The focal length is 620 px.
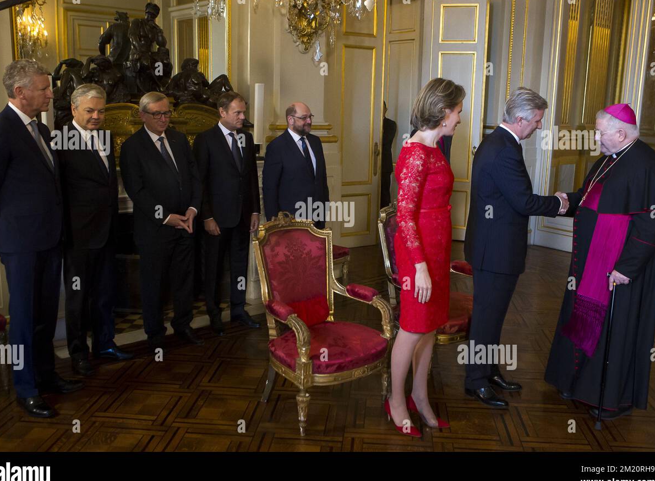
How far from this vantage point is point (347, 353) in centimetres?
301

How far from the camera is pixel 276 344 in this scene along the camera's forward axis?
3163 millimetres

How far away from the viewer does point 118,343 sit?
4.18 metres

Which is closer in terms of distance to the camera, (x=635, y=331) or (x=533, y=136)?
(x=635, y=331)

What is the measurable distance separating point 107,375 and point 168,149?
1443 mm

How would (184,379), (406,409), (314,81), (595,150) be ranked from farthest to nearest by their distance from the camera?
(595,150) > (314,81) > (184,379) > (406,409)

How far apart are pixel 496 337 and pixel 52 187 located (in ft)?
8.00

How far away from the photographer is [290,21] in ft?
18.3

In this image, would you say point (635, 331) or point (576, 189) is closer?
point (635, 331)

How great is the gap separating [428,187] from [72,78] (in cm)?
277

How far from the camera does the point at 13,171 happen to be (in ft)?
9.89

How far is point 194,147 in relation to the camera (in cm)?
436

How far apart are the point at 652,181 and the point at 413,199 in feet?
4.01

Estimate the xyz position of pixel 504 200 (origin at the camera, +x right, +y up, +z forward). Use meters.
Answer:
(0.88, 0.20, 3.12)

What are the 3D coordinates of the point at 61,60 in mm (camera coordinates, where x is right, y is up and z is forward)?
(-1914, 1298, 4475)

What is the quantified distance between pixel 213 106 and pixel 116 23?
3.13ft

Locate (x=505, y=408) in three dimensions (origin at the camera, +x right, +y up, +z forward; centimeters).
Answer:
(95, -90, 334)

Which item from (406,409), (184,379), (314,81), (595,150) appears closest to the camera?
(406,409)

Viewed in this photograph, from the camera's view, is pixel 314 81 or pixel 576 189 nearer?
pixel 314 81

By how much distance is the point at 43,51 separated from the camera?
4.42 metres

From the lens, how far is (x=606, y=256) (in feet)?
10.2

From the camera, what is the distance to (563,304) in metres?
3.45

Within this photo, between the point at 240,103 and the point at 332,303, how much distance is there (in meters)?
1.68
